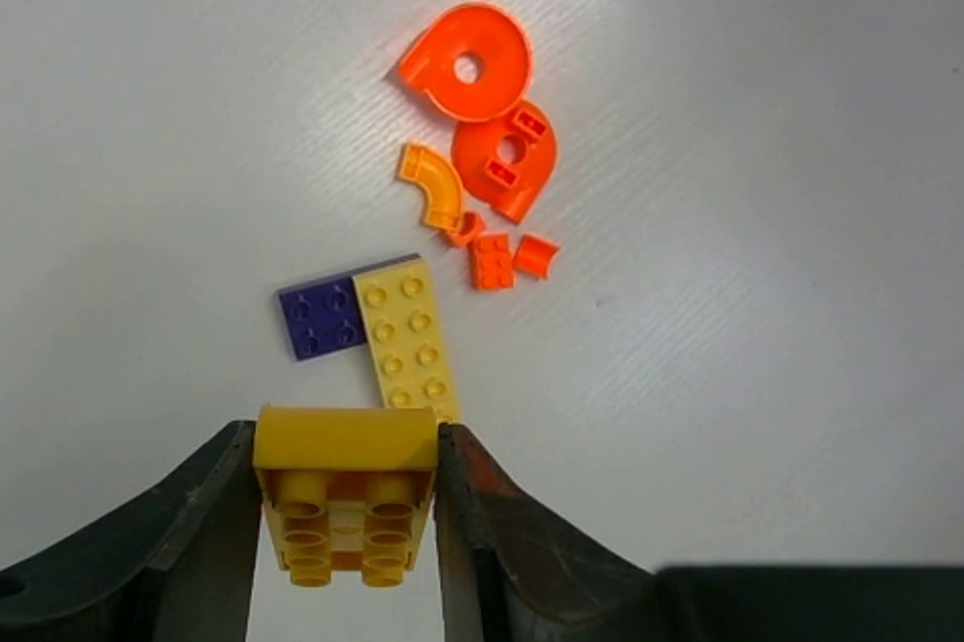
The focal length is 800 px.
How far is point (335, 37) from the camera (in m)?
0.33
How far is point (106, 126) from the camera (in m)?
0.32
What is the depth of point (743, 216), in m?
0.37
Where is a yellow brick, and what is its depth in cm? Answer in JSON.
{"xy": [396, 295], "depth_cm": 33.4}
